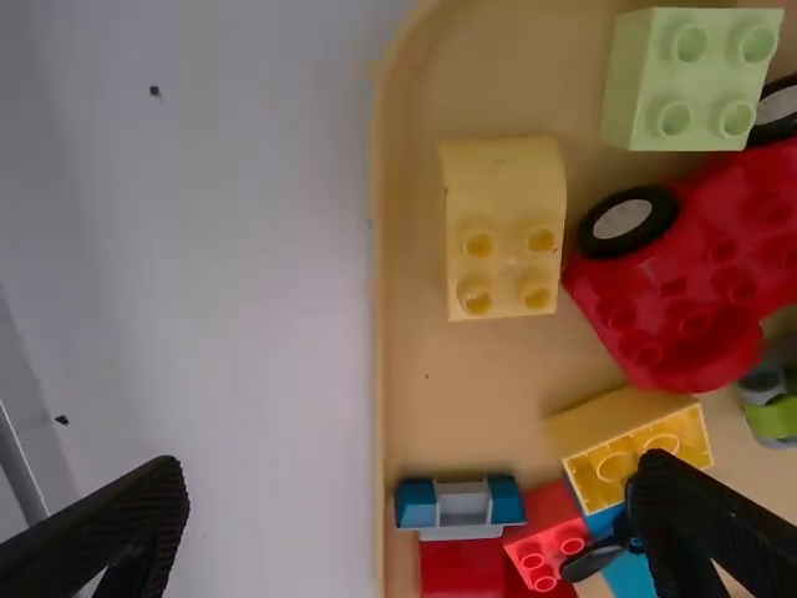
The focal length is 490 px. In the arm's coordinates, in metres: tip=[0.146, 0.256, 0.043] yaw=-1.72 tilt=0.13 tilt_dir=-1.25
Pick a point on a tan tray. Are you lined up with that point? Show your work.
Tan tray: at (382, 350)
Where the gripper would land: (388, 336)
Gap right in the picture ≈ -0.001 m
Gap up in the picture ≈ -0.007 m
Picture right, in the arm's axes = (cos(yaw), sin(yaw)) = (cos(-1.72), sin(-1.72)) = (-0.149, -0.989)
Picture up, in the arm's axes = (-sin(yaw), cos(yaw)) = (0.989, -0.149)
Move = gap right * picture right + gap up * picture up = -0.001 * (-0.149, -0.989) + (-0.007) * (0.989, -0.149) = (-0.007, 0.002) m
New position = tip + move = (0.146, 0.256) + (-0.007, 0.002) = (0.139, 0.258) m
Distance to move = sqrt((-0.007)^2 + 0.002^2) = 0.007 m
Lined up (within 0.02 m)? 0.007 < 0.02, so yes
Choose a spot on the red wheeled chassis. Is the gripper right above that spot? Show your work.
Red wheeled chassis: at (747, 212)
Where the gripper would land: (388, 336)
Gap right in the picture ≈ 0.097 m
Gap up in the picture ≈ 0.040 m
Picture right, in the arm's axes = (cos(yaw), sin(yaw)) = (cos(-1.72), sin(-1.72)) = (-0.149, -0.989)
Picture up, in the arm's axes = (-sin(yaw), cos(yaw)) = (0.989, -0.149)
Move = gap right * picture right + gap up * picture up = 0.097 * (-0.149, -0.989) + 0.040 * (0.989, -0.149) = (0.025, -0.102) m
New position = tip + move = (0.146, 0.256) + (0.025, -0.102) = (0.171, 0.154) m
Distance to move = sqrt(0.025^2 + (-0.102)^2) = 0.105 m
Lined up (within 0.02 m)? 0.105 >= 0.02, so no
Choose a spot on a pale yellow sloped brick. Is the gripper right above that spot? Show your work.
Pale yellow sloped brick: at (504, 229)
Where the gripper would land: (388, 336)
Gap right in the picture ≈ 0.031 m
Gap up in the picture ≈ 0.037 m
Picture right, in the arm's axes = (cos(yaw), sin(yaw)) = (cos(-1.72), sin(-1.72)) = (-0.149, -0.989)
Picture up, in the arm's axes = (-sin(yaw), cos(yaw)) = (0.989, -0.149)
Move = gap right * picture right + gap up * picture up = 0.031 * (-0.149, -0.989) + 0.037 * (0.989, -0.149) = (0.032, -0.036) m
New position = tip + move = (0.146, 0.256) + (0.032, -0.036) = (0.178, 0.220) m
Distance to move = sqrt(0.032^2 + (-0.036)^2) = 0.048 m
Lined up (within 0.02 m)? 0.048 >= 0.02, so no
